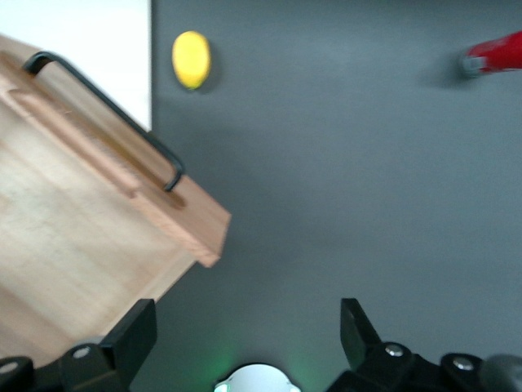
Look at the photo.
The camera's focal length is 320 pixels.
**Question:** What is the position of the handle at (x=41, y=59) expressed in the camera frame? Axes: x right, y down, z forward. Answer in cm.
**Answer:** (-18.8, -11.5, 26.1)

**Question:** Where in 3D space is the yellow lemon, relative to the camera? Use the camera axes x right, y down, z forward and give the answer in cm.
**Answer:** (-11.4, -22.9, 48.4)

